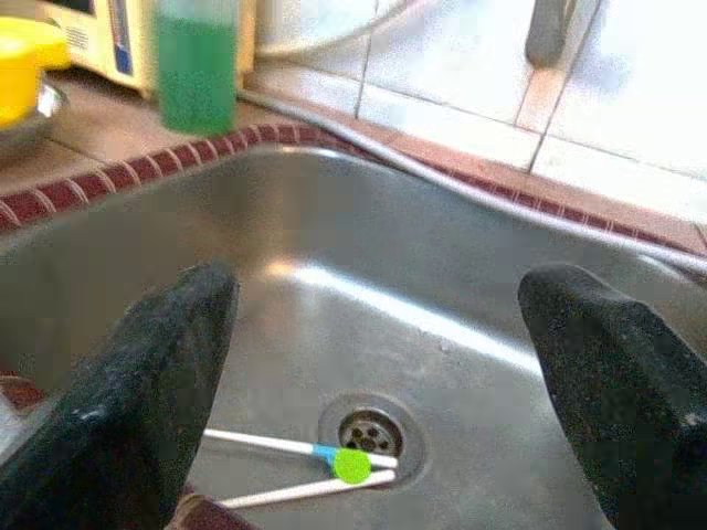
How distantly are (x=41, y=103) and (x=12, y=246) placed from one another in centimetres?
10.5

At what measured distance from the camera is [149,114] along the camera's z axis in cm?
37.3

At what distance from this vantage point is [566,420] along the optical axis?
81 millimetres

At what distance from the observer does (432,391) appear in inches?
15.27

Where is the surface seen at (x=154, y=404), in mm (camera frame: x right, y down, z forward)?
(-27, 20, 61)

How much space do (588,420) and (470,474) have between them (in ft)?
0.968

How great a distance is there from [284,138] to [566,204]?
258 millimetres

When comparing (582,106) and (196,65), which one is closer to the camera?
(196,65)

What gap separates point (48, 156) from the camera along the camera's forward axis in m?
0.281

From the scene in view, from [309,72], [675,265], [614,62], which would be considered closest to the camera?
[675,265]

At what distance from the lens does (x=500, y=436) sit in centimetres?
36.1

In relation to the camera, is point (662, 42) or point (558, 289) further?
point (662, 42)

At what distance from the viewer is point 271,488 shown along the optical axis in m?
0.299

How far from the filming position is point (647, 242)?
339mm

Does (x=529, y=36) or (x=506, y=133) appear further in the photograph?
(x=506, y=133)

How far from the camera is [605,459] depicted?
7.0cm

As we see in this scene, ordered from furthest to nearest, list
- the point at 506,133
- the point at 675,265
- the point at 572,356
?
the point at 506,133, the point at 675,265, the point at 572,356

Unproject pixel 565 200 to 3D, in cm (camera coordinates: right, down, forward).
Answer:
(18.8, -5.3, 38.6)

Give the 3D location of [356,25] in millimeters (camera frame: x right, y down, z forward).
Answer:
(6, -236, 444)

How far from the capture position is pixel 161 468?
65 millimetres

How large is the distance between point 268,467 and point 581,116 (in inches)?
15.38

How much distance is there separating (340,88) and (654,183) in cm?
31.7

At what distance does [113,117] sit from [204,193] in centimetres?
9.5
